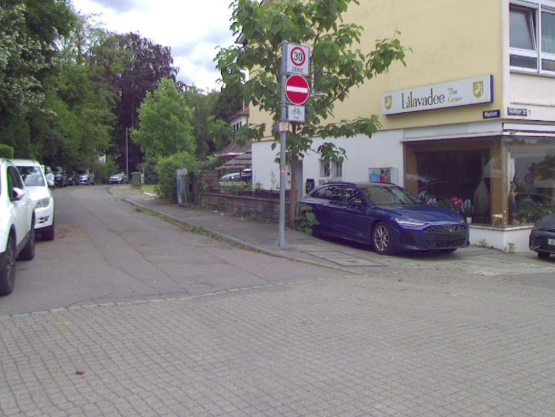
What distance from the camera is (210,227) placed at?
1399cm

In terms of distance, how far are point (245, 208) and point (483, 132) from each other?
21.9ft

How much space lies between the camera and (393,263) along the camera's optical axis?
397 inches

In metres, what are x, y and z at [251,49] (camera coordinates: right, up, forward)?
(-0.61, 3.52, 12.80)

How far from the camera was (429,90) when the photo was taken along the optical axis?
14611 mm

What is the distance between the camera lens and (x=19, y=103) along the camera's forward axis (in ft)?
45.3

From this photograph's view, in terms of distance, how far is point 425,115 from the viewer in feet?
49.1

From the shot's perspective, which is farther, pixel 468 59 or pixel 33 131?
pixel 33 131

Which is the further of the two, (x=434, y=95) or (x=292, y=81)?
(x=434, y=95)

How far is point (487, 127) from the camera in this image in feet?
44.6

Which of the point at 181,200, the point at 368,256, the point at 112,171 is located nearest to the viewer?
the point at 368,256

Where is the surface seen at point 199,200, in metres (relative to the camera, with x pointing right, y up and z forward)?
(-2.86, 0.30, 20.49)

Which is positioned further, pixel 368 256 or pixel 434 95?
pixel 434 95

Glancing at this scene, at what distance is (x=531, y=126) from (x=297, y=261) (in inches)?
293

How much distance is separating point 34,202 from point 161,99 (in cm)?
3577

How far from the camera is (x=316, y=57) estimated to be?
45.0 feet

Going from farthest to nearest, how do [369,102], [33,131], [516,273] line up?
[33,131] > [369,102] > [516,273]

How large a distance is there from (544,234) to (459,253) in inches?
69.4

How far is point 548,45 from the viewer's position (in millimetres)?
14160

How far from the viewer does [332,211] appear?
13.6 meters

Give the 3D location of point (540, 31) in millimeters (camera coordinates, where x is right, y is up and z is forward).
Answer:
(7655, 4993, 16683)

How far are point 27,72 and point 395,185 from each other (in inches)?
384

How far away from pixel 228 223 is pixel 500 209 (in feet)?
21.6
